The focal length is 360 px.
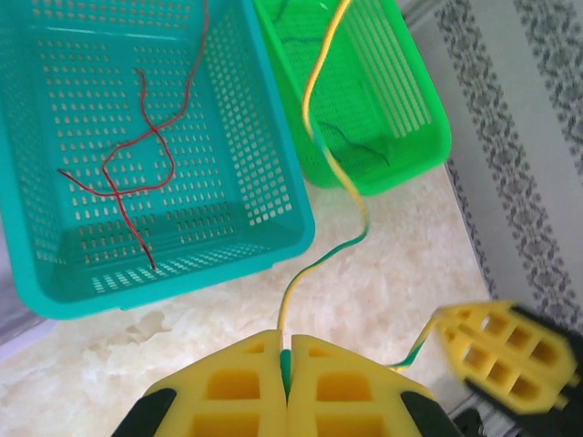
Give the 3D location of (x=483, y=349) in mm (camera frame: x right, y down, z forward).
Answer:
(101, 65, 181)

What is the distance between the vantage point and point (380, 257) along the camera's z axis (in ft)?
1.84

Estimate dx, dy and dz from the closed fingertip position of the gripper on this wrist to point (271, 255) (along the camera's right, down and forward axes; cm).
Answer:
(-1.5, -0.1, 25.6)

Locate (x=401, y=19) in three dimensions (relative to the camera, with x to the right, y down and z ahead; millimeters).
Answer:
(181, -316, 555)

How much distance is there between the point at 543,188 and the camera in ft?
2.07

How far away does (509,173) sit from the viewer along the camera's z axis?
0.67 meters

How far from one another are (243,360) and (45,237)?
0.29m

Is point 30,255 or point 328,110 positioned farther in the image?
point 328,110

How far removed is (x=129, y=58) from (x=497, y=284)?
0.77m

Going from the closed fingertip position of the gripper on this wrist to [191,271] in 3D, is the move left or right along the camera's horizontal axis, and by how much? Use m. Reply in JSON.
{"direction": "left", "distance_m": 0.084}

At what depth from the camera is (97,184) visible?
15.03 inches

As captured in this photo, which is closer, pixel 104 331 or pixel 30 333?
pixel 30 333

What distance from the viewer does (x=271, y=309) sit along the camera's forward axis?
0.45 metres

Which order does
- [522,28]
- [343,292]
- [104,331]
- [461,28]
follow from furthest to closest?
[461,28] > [522,28] > [343,292] > [104,331]

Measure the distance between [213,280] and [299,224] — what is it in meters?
0.11

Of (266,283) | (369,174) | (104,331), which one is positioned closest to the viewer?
(104,331)

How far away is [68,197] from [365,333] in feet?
1.35

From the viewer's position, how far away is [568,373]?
16.0cm

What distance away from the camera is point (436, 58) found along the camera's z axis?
2.454ft

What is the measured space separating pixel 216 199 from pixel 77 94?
0.19 meters

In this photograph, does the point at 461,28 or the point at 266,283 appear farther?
the point at 461,28

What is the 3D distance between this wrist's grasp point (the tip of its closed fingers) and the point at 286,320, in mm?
374

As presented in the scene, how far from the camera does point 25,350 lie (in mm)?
324

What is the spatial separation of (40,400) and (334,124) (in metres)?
0.50

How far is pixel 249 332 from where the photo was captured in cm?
43.0

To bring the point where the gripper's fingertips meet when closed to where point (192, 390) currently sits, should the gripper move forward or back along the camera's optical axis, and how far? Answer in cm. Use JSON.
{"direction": "back", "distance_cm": 3.0}

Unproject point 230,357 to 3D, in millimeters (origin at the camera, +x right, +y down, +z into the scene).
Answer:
(-12, 29, 77)
